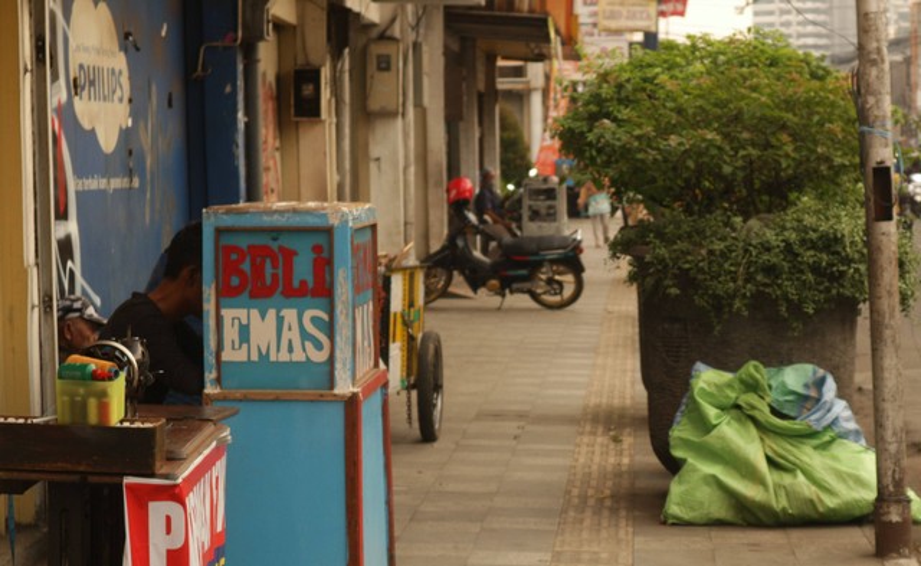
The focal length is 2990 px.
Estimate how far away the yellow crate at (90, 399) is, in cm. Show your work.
Edge pixels: (56, 398), (125, 398)
Actual size ≈ 17.6 cm
Apparent size = 125 - 56 = 69 px
Distance from the camera = focal length · actual size / apparent size = 2990 · 17.6 / 69 = 762.7 cm
